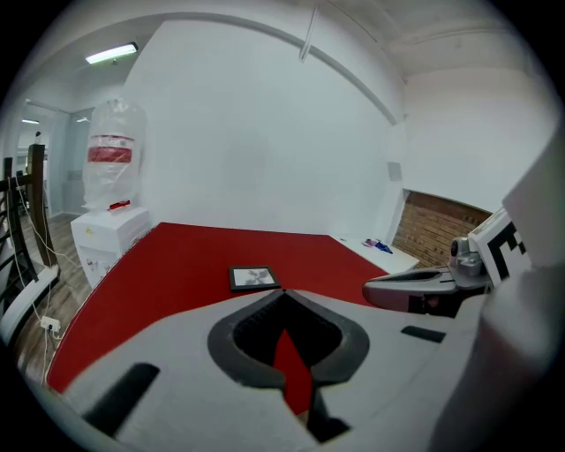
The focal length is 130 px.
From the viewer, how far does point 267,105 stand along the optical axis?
0.63 m

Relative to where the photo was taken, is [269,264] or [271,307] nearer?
[271,307]

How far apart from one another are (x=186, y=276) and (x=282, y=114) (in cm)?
94.5

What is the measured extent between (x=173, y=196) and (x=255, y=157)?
1.679 feet

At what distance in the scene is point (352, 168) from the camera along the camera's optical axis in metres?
0.99

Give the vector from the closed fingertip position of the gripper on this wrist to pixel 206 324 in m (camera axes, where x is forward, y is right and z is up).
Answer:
(-0.059, -0.045, 0.005)

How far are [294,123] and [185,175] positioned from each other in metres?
0.71

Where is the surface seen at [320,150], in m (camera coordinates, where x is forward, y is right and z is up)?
(0.842, 0.268, 0.522)

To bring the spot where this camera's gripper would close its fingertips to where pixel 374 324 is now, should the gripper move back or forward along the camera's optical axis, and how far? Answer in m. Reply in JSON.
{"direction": "back", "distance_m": 0.063}

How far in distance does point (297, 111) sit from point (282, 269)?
0.93m

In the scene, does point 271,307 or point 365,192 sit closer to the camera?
point 271,307

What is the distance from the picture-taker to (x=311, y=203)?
0.94 meters

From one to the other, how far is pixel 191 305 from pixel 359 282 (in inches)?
24.57

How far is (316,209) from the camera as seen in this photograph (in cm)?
97.5

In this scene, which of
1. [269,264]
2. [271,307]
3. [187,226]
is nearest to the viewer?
[271,307]

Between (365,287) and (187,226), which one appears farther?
(187,226)

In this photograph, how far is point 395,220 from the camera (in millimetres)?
1297

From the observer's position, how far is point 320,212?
99.6 centimetres

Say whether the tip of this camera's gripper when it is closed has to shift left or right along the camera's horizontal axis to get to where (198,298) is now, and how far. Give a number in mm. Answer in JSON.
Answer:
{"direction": "left", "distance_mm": 226}

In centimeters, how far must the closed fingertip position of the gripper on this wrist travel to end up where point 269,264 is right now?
43.1

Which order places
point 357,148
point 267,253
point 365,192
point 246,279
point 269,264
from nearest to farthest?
point 246,279 < point 269,264 < point 267,253 < point 357,148 < point 365,192

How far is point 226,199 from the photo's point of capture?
28.54 inches

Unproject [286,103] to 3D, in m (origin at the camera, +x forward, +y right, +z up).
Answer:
(0.661, 0.024, 0.757)

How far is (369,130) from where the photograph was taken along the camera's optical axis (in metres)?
0.94

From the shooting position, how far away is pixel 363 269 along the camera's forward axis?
2.070ft

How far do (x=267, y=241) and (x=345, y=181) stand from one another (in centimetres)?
79.7

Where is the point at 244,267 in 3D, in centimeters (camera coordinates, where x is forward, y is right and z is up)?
(45.4, -13.4, -15.0)
